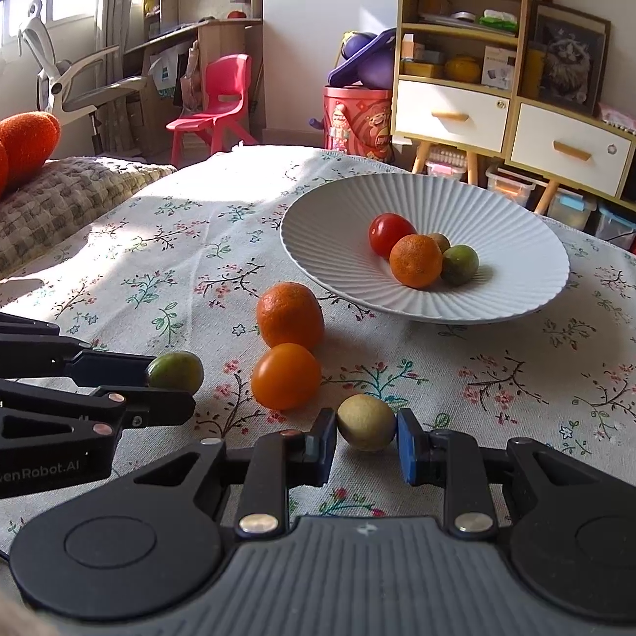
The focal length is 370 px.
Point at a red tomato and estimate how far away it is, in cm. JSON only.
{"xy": [388, 228], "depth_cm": 26.0}
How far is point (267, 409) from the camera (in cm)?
18.4
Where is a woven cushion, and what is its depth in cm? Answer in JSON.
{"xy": [73, 191], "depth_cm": 32.5}
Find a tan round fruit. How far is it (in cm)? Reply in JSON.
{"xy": [364, 418], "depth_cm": 13.4}
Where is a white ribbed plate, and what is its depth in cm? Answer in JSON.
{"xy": [524, 263], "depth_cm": 24.9}
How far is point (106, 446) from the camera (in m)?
0.091
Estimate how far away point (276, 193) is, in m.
0.378
